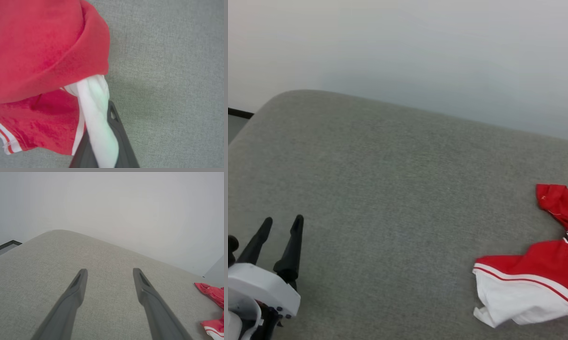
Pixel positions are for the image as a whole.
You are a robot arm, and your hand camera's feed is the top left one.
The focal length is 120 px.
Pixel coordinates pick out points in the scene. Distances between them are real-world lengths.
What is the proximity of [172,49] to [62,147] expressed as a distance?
0.200 metres

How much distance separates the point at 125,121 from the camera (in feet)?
0.510

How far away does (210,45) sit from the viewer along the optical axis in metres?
0.192

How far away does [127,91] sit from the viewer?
6.17 inches

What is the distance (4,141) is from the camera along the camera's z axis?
0.125 meters

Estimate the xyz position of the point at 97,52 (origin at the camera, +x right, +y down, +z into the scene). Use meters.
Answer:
(-0.012, -0.026, 0.093)

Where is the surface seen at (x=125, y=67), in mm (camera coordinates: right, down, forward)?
(18, -23, 157)

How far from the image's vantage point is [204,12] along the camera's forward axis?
196 mm

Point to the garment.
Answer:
(24,58)

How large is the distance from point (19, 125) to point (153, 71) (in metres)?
0.186

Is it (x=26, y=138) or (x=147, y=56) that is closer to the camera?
(x=26, y=138)

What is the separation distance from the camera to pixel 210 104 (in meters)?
0.185

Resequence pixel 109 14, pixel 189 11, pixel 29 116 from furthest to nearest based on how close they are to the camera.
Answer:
1. pixel 189 11
2. pixel 109 14
3. pixel 29 116

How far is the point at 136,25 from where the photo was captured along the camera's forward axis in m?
0.164

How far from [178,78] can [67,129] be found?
0.166m

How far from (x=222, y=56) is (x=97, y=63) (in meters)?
0.226

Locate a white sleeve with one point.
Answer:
[94,102]

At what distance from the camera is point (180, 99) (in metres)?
0.173

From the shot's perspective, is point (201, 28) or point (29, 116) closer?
point (29, 116)
